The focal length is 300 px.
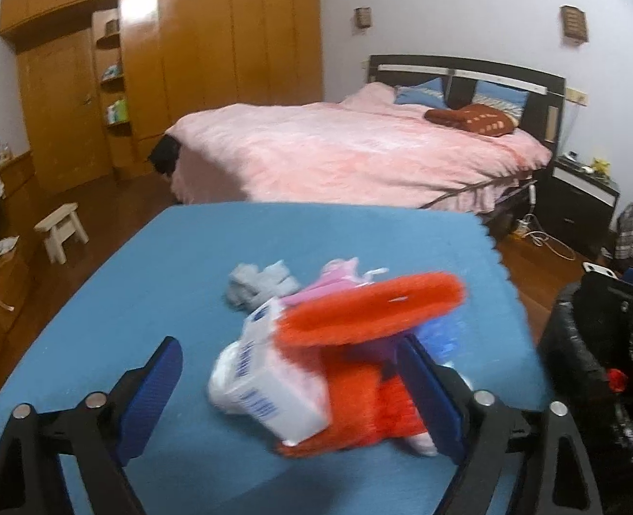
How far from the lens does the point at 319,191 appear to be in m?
0.63

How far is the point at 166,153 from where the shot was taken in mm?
1487

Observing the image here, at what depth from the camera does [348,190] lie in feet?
2.20

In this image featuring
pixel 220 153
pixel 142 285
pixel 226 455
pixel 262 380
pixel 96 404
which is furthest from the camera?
pixel 220 153

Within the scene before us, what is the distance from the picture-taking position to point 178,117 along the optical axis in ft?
8.15

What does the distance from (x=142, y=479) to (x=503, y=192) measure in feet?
4.77

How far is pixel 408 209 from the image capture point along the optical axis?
0.51 metres

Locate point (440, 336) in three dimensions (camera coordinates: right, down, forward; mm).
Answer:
(81, 51, 174)

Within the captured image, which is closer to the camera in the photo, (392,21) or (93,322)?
(93,322)

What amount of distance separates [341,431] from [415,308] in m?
0.08

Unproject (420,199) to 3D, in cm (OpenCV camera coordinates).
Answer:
(28.5, -15.5, 76.0)

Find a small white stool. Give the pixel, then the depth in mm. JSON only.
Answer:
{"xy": [61, 231], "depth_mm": 1240}

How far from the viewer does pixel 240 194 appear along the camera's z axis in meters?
0.67

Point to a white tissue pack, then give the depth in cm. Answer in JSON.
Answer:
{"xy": [269, 385], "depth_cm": 14.1}

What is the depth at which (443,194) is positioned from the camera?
0.82 metres

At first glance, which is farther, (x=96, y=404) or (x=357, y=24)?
(x=357, y=24)

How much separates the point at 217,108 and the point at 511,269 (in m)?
2.93

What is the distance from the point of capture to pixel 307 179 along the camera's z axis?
645mm

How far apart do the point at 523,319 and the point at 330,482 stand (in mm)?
282

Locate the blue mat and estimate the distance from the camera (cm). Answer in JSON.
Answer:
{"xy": [174, 275], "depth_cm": 35.1}
